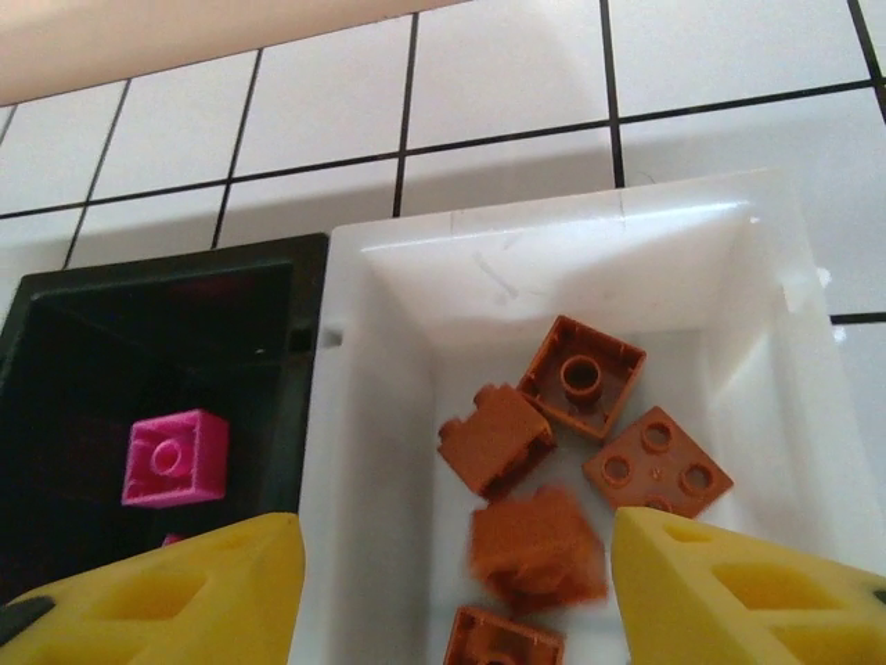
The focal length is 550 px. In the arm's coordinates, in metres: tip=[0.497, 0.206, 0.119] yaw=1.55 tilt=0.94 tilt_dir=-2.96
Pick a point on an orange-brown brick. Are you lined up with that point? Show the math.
Orange-brown brick: pixel (536, 550)
Where the gripper would land, going straight down: (519, 562)
Error right in the image ≈ 0.005 m
Error up in the image ≈ 0.003 m
Image right, in the arm's axes = (cos(yaw), sin(yaw)) = (cos(1.55), sin(1.55)) = (0.021, 1.000)
Image up, in the arm's axes = (-sin(yaw), cos(yaw)) = (-1.000, 0.021)
Move = error right × image right + error up × image up = 0.005 × (0.021, 1.000) + 0.003 × (-1.000, 0.021) = (-0.003, 0.005) m
Target = tip + move = (0.497, 0.206) + (-0.003, 0.005) = (0.494, 0.211) m
Distance to move = √((-0.003)² + 0.005²) = 0.006 m
Lined up (within 0.02 m)? 0.006 < 0.02, so yes
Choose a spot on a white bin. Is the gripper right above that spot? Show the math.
White bin: pixel (697, 270)
Where the gripper would land, going straight down: (519, 562)
Error right in the image ≈ 0.058 m
Error up in the image ≈ 0.073 m
Image right, in the arm's axes = (cos(yaw), sin(yaw)) = (cos(1.55), sin(1.55)) = (0.021, 1.000)
Image up, in the arm's axes = (-sin(yaw), cos(yaw)) = (-1.000, 0.021)
Move = error right × image right + error up × image up = 0.058 × (0.021, 1.000) + 0.073 × (-1.000, 0.021) = (-0.072, 0.060) m
Target = tip + move = (0.497, 0.206) + (-0.072, 0.060) = (0.425, 0.266) m
Distance to move = √((-0.072)² + 0.060²) = 0.094 m
Lined up (within 0.02 m)? 0.094 ≥ 0.02, so no
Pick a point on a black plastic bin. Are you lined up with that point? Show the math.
Black plastic bin: pixel (108, 347)
Where the gripper would land, going straight down: (519, 562)
Error right in the image ≈ -0.152 m
Error up in the image ≈ 0.081 m
Image right, in the arm's axes = (cos(yaw), sin(yaw)) = (cos(1.55), sin(1.55)) = (0.021, 1.000)
Image up, in the arm's axes = (-sin(yaw), cos(yaw)) = (-1.000, 0.021)
Move = error right × image right + error up × image up = -0.152 × (0.021, 1.000) + 0.081 × (-1.000, 0.021) = (-0.084, -0.150) m
Target = tip + move = (0.497, 0.206) + (-0.084, -0.150) = (0.413, 0.056) m
Distance to move = √((-0.084)² + (-0.150)²) = 0.172 m
Lined up (within 0.02 m)? 0.172 ≥ 0.02, so no
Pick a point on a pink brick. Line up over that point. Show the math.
Pink brick: pixel (176, 463)
Where the gripper would land, going straight down: (519, 562)
Error right in the image ≈ -0.130 m
Error up in the image ≈ 0.039 m
Image right, in the arm's axes = (cos(yaw), sin(yaw)) = (cos(1.55), sin(1.55)) = (0.021, 1.000)
Image up, in the arm's axes = (-sin(yaw), cos(yaw)) = (-1.000, 0.021)
Move = error right × image right + error up × image up = -0.130 × (0.021, 1.000) + 0.039 × (-1.000, 0.021) = (-0.042, -0.129) m
Target = tip + move = (0.497, 0.206) + (-0.042, -0.129) = (0.455, 0.077) m
Distance to move = √((-0.042)² + (-0.129)²) = 0.136 m
Lined up before the move (within 0.02 m)? 0.136 ≥ 0.02, so no
